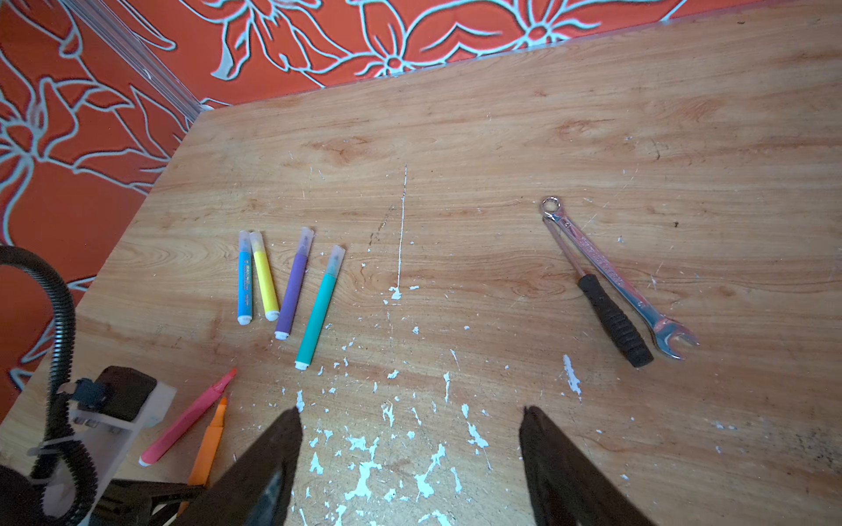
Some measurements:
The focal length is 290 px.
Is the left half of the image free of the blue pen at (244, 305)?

no

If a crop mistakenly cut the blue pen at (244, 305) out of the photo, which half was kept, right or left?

right

